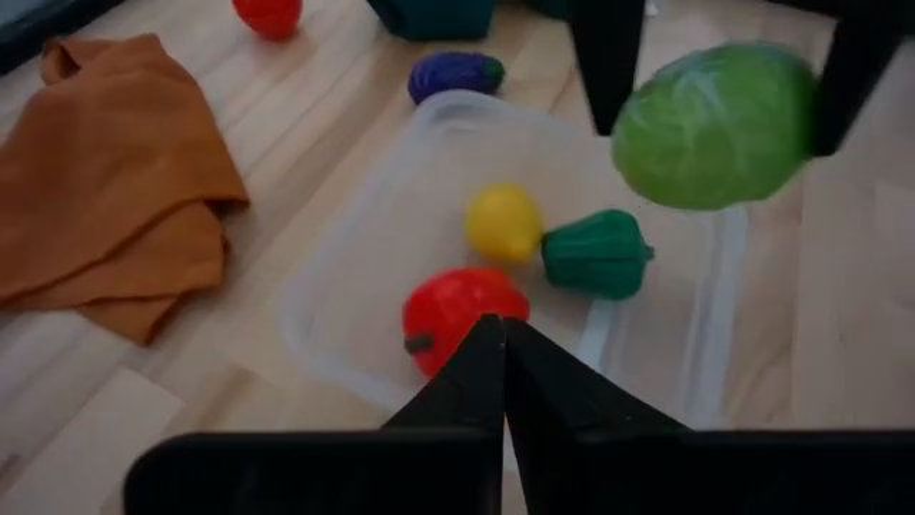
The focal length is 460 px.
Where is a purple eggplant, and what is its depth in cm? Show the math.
Pixel: (449, 70)
Edges: (409, 81), (503, 68)
Span in the image = √((503 - 409)² + (81 - 68)²) = 95 px
Actual span ≈ 7.2 cm
Depth = focal length · actual span / span in the image = 460 · 7.2 / 95 = 34.9 cm
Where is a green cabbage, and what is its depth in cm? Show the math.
Pixel: (712, 122)
Edges: (714, 49), (714, 208)
Span in the image = 208 - 49 = 159 px
Actual span ≈ 3.8 cm
Depth = focal length · actual span / span in the image = 460 · 3.8 / 159 = 11.0 cm
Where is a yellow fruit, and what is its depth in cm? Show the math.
Pixel: (503, 213)
Edges: (504, 185), (504, 261)
Span in the image = 261 - 185 = 76 px
Actual span ≈ 4.1 cm
Depth = focal length · actual span / span in the image = 460 · 4.1 / 76 = 24.8 cm
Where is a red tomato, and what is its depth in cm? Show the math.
Pixel: (465, 293)
Edges: (406, 342), (510, 280)
Span in the image = √((510 - 406)² + (342 - 280)²) = 121 px
Actual span ≈ 5.7 cm
Depth = focal length · actual span / span in the image = 460 · 5.7 / 121 = 21.7 cm
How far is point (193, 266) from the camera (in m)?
0.250
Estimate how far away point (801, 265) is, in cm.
28.8
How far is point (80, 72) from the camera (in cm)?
29.2
